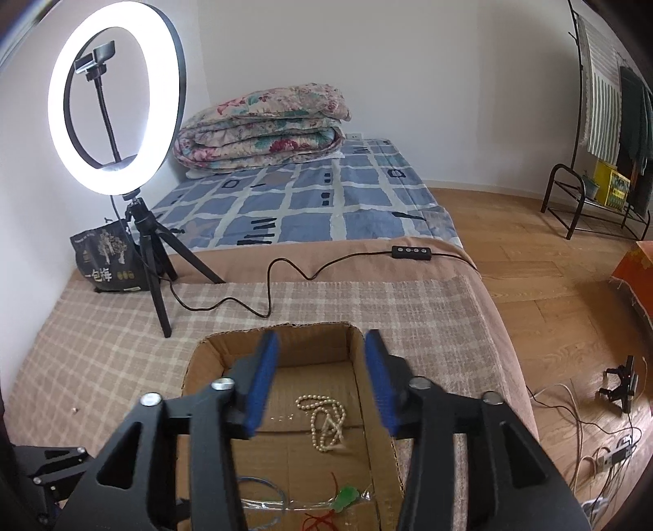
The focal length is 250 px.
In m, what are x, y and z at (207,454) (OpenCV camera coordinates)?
(-0.029, 0.046, 0.046)

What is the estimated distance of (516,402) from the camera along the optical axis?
188 mm

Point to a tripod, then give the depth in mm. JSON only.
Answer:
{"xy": [145, 223], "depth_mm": 282}

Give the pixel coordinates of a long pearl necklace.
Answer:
(324, 420)

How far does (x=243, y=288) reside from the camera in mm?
385

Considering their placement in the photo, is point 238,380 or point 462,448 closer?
point 238,380

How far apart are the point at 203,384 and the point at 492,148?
178.0 cm

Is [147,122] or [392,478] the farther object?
[147,122]

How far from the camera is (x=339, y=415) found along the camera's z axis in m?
0.22

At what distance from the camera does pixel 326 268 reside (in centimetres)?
40.5

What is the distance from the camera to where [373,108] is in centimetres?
117.0

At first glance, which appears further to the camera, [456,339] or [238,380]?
[456,339]

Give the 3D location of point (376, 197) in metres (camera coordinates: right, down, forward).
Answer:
(0.147, -0.199, 0.643)

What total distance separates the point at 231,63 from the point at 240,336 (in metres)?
1.51

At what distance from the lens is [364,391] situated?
21.8 cm

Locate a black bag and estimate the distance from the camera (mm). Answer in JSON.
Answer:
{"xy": [106, 261], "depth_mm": 368}

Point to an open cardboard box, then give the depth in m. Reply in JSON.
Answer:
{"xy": [203, 351], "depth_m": 0.236}

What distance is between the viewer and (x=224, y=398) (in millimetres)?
69

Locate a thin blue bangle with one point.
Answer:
[261,488]

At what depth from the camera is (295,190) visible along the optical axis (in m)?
0.72

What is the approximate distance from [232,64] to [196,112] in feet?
1.17

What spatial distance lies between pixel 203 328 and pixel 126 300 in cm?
22.7
